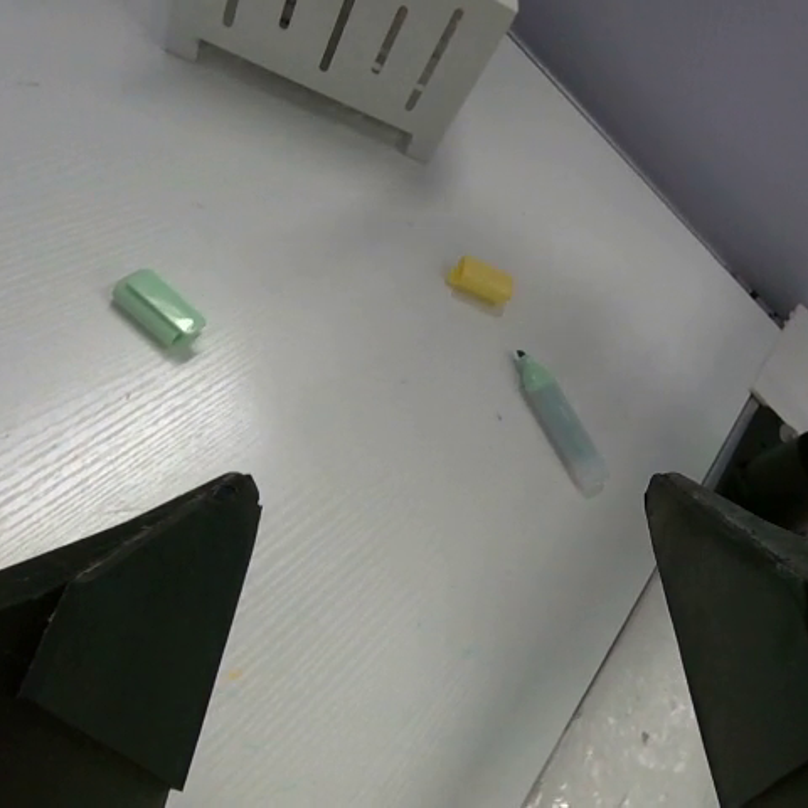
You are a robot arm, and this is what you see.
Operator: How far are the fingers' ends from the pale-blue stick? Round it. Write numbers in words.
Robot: twenty-nine centimetres
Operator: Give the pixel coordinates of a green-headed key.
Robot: can't see any green-headed key
